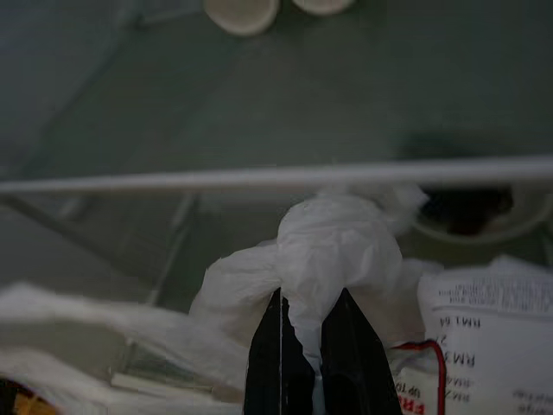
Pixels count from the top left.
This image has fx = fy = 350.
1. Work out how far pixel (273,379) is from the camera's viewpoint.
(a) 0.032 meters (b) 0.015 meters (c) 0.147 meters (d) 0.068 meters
d
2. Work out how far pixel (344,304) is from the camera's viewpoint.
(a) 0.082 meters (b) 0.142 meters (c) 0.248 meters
a
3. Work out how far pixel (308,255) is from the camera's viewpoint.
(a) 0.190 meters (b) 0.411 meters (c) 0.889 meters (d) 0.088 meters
d
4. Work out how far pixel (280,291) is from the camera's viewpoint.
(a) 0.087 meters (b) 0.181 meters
a
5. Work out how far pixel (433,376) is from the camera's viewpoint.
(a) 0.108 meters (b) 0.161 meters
a
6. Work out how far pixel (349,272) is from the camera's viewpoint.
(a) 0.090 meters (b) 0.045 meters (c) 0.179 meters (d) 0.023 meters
a
